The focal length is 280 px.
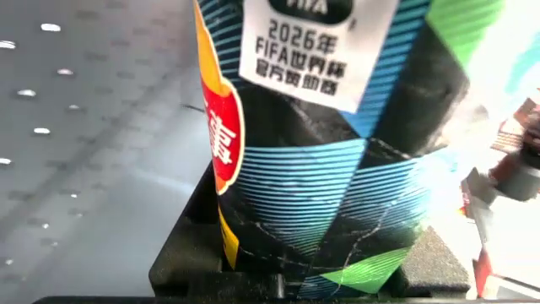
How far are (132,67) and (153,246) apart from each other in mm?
134

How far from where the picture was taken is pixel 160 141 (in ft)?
0.901

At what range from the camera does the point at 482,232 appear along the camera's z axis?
1.462ft

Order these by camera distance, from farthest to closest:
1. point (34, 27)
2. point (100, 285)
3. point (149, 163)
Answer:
point (149, 163) → point (100, 285) → point (34, 27)

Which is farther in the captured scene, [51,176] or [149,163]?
[149,163]

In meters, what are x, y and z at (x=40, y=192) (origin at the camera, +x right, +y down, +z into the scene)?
(-0.130, 0.021, 0.155)

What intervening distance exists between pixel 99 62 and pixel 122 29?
29 mm

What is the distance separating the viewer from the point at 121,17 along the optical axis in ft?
0.573

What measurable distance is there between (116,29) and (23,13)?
61 millimetres

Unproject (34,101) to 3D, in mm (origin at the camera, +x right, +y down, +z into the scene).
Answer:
(-116, -26, 135)

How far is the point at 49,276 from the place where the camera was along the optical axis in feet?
0.559

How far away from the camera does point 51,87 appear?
0.142 m

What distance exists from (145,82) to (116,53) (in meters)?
0.046

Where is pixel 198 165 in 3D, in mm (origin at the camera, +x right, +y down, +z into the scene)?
(-68, 10, 265)

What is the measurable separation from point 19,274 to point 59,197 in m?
0.045

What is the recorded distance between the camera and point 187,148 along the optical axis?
0.277 meters

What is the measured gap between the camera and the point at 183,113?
0.314 metres

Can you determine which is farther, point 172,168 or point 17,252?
point 172,168

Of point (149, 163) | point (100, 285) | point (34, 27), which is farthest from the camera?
point (149, 163)

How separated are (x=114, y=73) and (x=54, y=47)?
2.01 inches

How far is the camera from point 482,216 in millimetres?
467

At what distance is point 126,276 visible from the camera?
183mm

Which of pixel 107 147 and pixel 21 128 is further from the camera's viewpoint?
pixel 107 147
